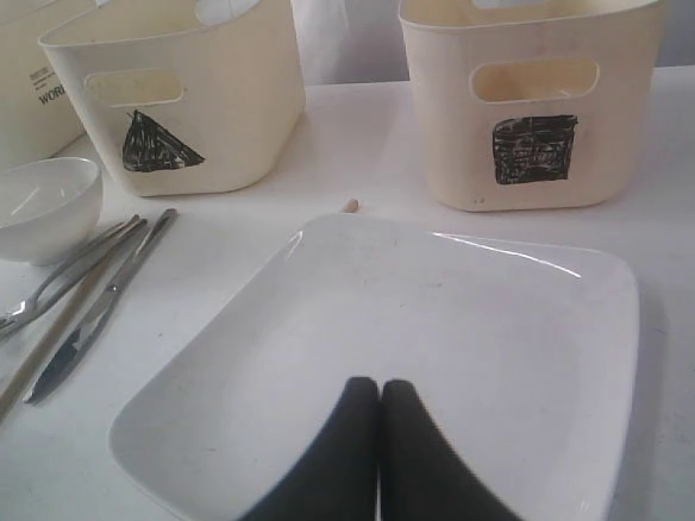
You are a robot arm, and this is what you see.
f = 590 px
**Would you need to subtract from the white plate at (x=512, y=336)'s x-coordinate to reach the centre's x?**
yes

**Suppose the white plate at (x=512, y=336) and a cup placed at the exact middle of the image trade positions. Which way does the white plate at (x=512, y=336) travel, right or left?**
left

